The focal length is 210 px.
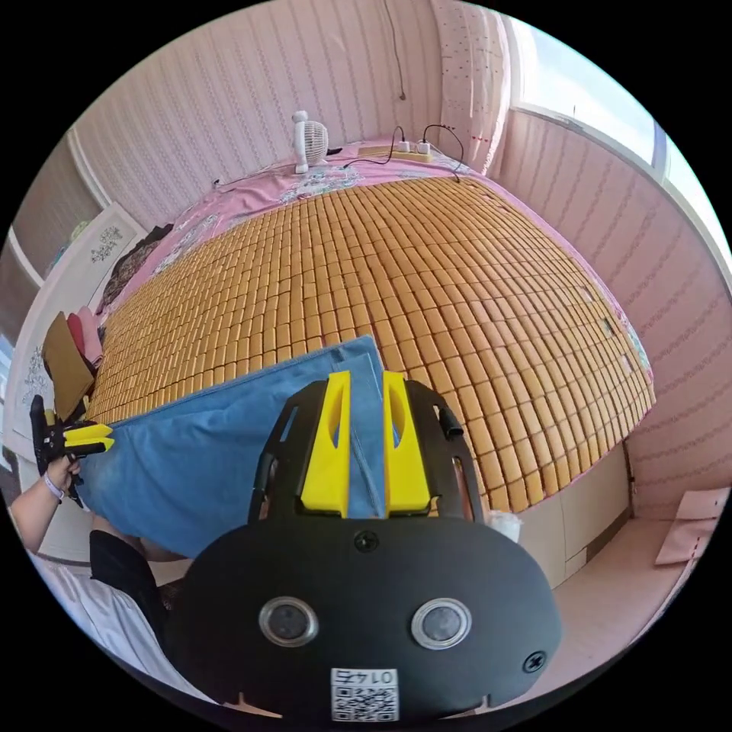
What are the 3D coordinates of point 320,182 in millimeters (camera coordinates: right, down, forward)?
(-158, -669, 567)

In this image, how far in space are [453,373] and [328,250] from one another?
1.050 feet

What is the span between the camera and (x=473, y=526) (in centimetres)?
4.4

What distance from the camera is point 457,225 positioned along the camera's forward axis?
36.7cm

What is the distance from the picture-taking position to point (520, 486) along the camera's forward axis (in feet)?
0.581

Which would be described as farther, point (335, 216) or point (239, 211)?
point (239, 211)

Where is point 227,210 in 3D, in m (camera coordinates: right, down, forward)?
(-0.574, -0.676, 0.622)

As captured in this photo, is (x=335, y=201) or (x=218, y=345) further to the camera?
(x=335, y=201)

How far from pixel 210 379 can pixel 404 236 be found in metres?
0.424

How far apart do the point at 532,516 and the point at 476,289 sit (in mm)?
317

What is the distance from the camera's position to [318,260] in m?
0.359

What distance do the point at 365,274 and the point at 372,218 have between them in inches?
7.87

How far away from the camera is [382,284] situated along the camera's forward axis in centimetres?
31.2

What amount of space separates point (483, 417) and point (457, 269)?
24.3cm

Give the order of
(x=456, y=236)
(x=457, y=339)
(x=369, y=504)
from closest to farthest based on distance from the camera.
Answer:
(x=369, y=504) → (x=457, y=339) → (x=456, y=236)

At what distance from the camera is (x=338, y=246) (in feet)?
1.212

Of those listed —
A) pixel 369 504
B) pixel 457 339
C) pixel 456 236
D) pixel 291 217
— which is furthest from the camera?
pixel 291 217

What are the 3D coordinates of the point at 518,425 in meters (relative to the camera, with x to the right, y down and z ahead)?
(0.175, 0.061, 0.204)

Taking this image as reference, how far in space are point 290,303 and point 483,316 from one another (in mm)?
290

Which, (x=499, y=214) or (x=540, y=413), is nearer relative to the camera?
(x=540, y=413)

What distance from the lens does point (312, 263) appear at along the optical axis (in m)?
0.358

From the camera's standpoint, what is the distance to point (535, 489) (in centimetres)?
17.2

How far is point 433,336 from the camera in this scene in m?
0.265
